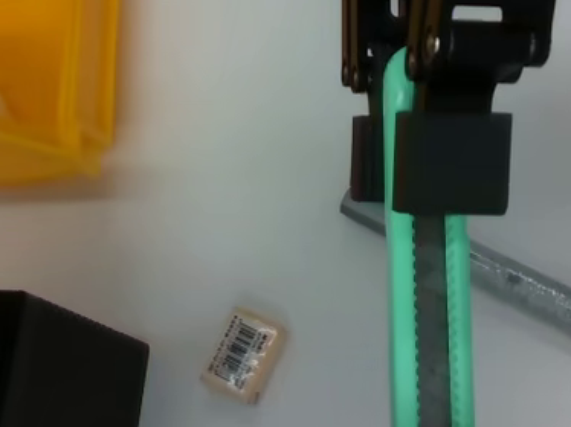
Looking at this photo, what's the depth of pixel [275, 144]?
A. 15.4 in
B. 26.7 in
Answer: A.
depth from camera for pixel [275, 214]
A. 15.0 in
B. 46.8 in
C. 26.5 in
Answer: A.
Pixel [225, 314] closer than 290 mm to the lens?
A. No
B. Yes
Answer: A.
